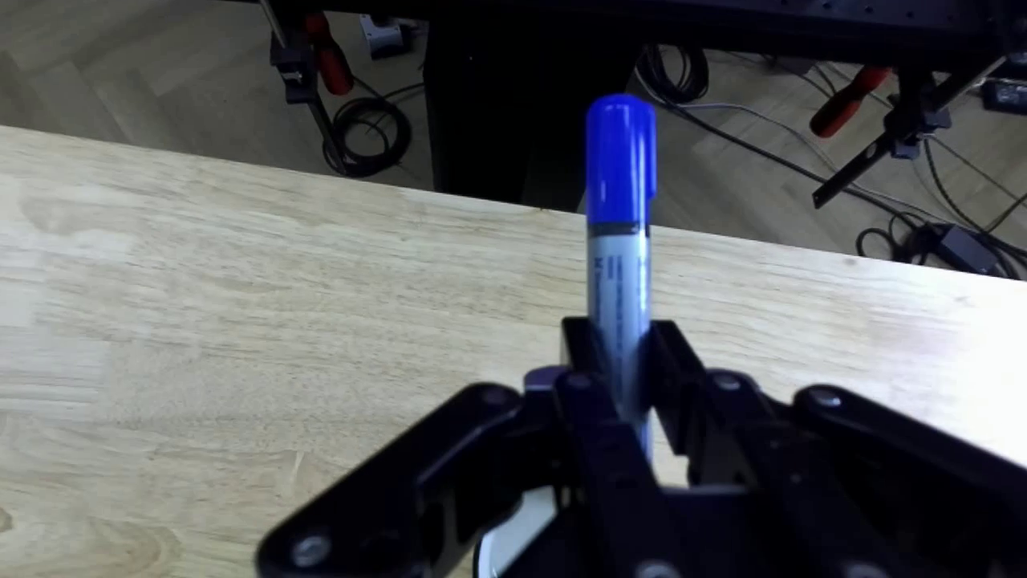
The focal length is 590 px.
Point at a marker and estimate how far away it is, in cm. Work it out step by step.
Position in the image: (622, 117)
Endpoints: (587, 275), (649, 275)
Span in the image = 649 − 587 = 62 px
Actual span ≈ 1.7 cm
Distance from the camera = focal length × actual span ÷ span in the image = 590 × 1.7 ÷ 62 = 16.2 cm
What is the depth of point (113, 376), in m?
0.363
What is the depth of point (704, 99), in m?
1.310
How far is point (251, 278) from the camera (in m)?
0.390
